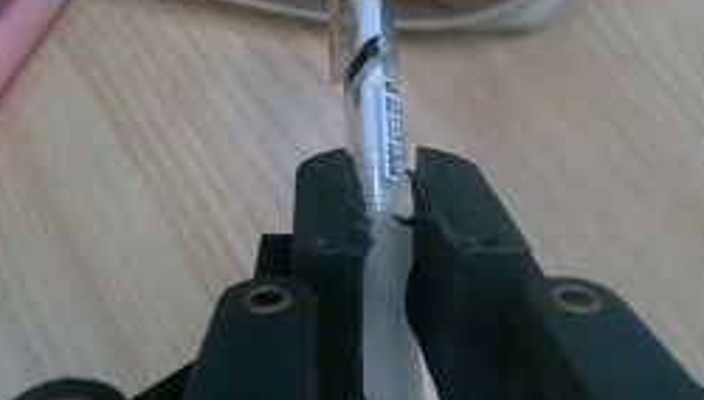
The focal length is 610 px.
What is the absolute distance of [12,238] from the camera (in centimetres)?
17.7

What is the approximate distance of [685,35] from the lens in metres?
0.21

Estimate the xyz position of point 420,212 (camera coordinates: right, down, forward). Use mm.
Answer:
(10, 2, 87)

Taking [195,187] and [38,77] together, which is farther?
[38,77]

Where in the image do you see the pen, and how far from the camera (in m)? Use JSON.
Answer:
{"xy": [370, 66], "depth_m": 0.110}

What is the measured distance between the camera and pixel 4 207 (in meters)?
0.18

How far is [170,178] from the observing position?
0.610 feet

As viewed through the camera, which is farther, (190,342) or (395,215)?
(190,342)

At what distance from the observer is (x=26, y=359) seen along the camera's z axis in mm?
162

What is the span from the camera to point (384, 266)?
0.09 m

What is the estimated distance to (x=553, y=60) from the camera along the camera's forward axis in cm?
20.5

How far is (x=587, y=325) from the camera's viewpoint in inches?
2.56

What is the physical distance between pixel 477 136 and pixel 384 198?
10.7 cm

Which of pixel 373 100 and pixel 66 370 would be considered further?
pixel 66 370

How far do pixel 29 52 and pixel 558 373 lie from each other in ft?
0.70

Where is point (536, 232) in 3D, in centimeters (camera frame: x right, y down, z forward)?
(5.2, 0.9, 17.7)

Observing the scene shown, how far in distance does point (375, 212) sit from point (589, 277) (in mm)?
102

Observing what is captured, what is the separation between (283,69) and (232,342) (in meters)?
0.16
